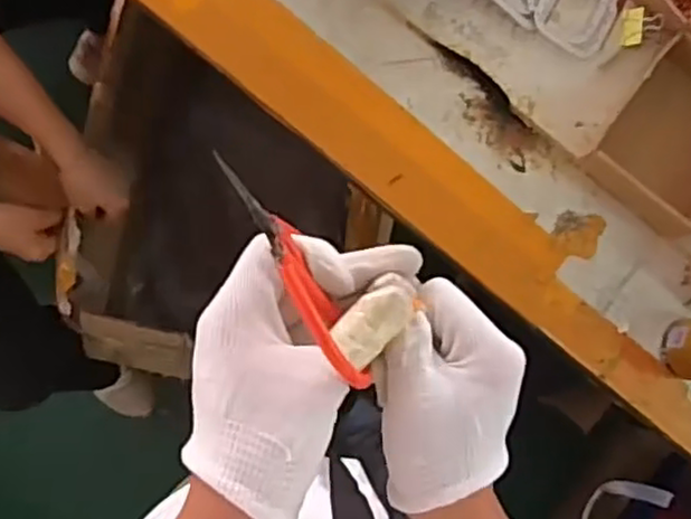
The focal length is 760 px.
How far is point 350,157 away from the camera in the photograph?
0.766 m

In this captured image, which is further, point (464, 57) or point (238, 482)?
point (464, 57)

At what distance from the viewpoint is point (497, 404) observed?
0.355m

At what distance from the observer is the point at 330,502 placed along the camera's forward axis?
0.461 meters

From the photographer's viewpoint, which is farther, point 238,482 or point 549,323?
point 549,323

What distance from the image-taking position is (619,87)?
2.498ft

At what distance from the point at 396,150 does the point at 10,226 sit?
0.456 metres

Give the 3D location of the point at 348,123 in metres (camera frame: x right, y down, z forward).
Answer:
(0.004, -0.137, 0.764)

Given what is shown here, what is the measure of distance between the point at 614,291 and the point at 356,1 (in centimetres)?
39.7

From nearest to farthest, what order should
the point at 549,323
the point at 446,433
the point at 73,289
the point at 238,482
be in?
the point at 238,482 → the point at 446,433 → the point at 549,323 → the point at 73,289

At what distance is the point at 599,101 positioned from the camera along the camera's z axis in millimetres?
764

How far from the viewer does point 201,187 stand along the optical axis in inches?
48.27

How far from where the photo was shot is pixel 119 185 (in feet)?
3.126

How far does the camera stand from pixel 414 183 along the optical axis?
2.508 feet

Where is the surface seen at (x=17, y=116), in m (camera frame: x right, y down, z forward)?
(-0.360, -0.157, 0.862)

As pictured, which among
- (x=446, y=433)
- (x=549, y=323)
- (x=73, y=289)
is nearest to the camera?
(x=446, y=433)

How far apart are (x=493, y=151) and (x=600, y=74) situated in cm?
13.5

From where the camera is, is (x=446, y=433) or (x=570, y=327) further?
(x=570, y=327)

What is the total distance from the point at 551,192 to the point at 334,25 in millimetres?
282

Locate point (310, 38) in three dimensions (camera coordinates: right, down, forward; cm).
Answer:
(-3.4, -22.1, 76.1)

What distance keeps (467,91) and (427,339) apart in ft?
1.573

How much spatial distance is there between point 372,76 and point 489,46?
123 millimetres

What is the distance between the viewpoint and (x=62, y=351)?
3.281 feet
